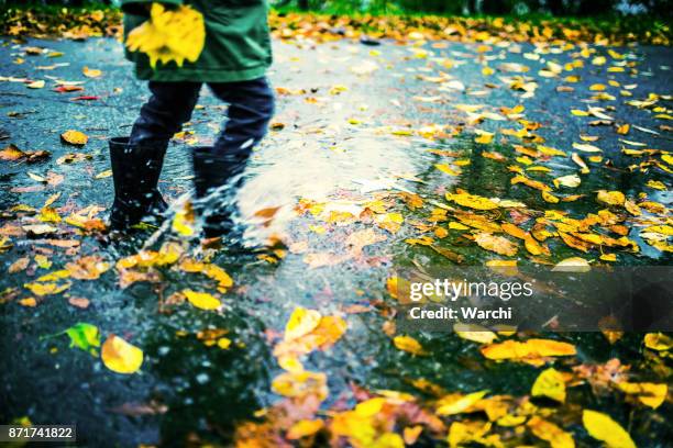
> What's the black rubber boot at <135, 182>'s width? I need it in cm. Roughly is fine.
Something like 10 centimeters.
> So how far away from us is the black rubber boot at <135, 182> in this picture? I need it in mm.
That's 1459 millimeters.
